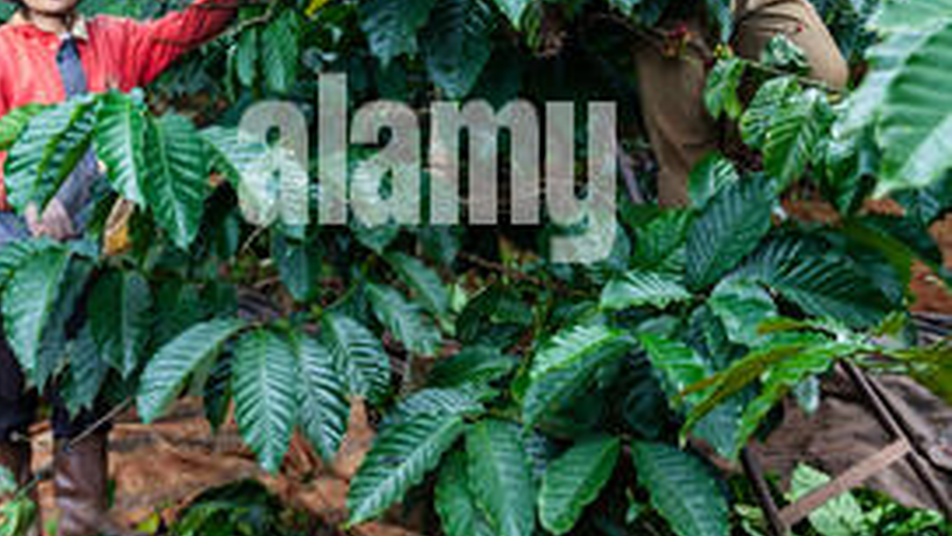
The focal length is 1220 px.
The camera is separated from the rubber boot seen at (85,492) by 11.1 ft.
